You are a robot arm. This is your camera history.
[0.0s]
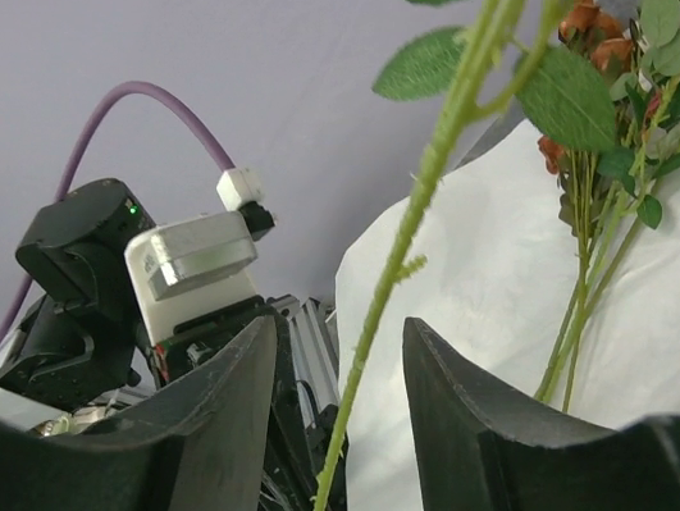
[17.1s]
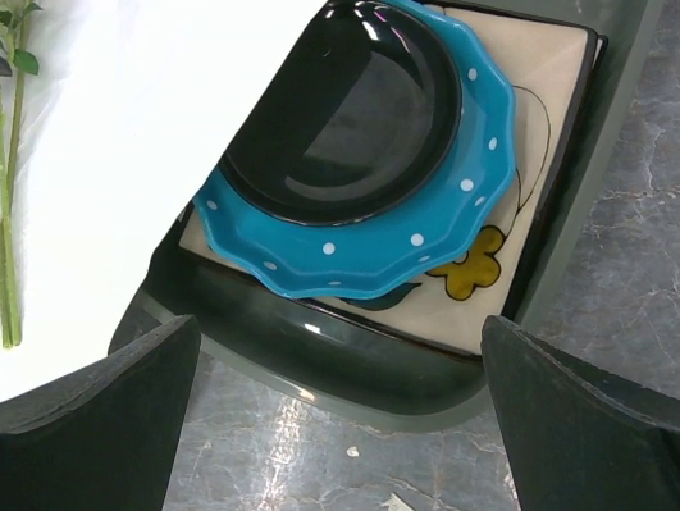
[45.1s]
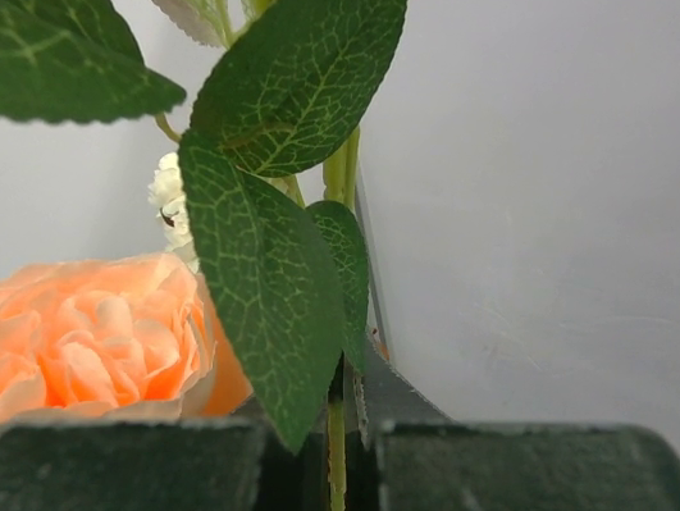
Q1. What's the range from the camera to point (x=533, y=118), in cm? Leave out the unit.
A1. 38.9

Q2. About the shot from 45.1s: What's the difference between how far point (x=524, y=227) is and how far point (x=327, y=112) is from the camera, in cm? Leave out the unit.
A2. 33.6

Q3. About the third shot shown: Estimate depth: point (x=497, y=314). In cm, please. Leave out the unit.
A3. 49.5

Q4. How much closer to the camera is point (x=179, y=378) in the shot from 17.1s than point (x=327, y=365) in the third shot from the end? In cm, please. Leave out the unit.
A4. 55.4

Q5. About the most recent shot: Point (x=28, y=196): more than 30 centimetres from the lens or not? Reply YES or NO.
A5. YES

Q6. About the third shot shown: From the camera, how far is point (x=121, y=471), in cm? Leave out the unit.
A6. 3.3

